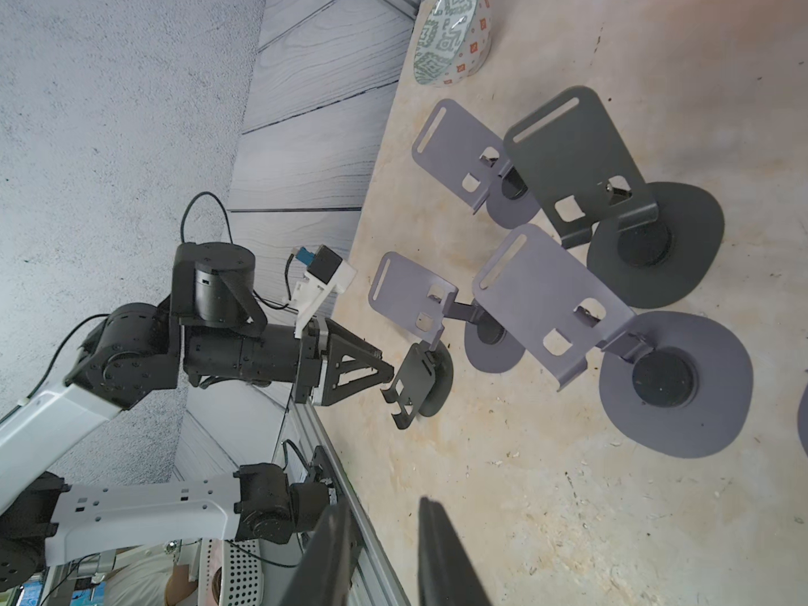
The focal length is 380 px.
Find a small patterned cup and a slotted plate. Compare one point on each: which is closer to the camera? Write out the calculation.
Small patterned cup: pixel (455, 35), depth ≈ 44.0 cm
Slotted plate: pixel (534, 283), depth ≈ 22.9 cm
Comparison: 22.9 < 44.0
Answer: slotted plate
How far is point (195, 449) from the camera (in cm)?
77.1
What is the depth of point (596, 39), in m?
0.33
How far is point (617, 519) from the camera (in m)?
0.25
